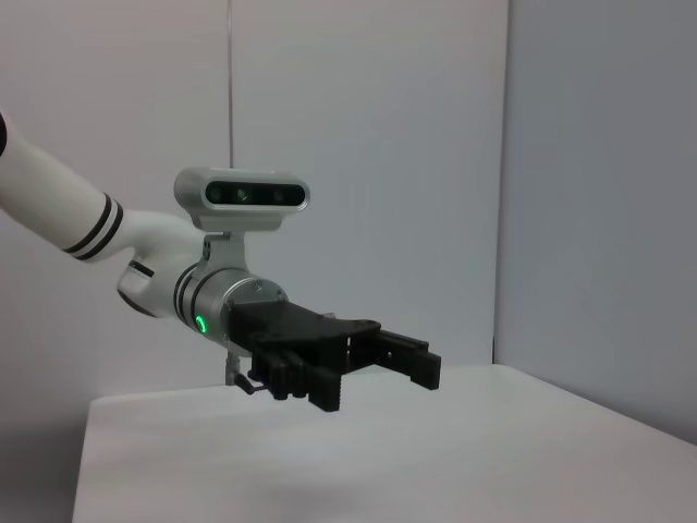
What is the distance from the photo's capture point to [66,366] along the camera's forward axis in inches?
31.41

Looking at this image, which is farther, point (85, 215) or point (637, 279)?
point (637, 279)

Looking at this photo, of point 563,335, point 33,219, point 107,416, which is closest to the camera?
point 33,219

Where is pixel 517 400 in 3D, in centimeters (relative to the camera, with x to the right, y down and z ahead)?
(20.3, 17.2, 82.8)

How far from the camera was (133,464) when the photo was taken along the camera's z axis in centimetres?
60.6

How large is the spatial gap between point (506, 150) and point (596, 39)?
0.210m

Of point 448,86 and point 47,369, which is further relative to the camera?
point 448,86

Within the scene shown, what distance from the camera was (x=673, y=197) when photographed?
723 mm

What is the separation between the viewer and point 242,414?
2.465 ft

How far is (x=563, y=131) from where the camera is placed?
87.0cm

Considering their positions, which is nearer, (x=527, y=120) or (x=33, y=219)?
(x=33, y=219)

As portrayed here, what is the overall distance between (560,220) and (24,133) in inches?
26.40

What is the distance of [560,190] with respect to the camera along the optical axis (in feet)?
2.884

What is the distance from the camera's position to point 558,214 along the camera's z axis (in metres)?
0.885

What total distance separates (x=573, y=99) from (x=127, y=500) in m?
0.690

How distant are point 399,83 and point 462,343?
39.2 cm

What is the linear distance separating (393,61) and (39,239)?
506 millimetres

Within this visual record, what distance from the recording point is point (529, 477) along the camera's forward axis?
59.5cm

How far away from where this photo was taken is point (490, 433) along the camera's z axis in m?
0.708

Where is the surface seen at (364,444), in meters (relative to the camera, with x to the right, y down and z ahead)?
(0.009, 0.183, 0.668)

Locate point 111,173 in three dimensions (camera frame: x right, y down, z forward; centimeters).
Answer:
(-29.6, -10.8, 80.5)

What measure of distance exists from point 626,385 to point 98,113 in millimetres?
705

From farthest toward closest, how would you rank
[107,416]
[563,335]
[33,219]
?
1. [563,335]
2. [107,416]
3. [33,219]
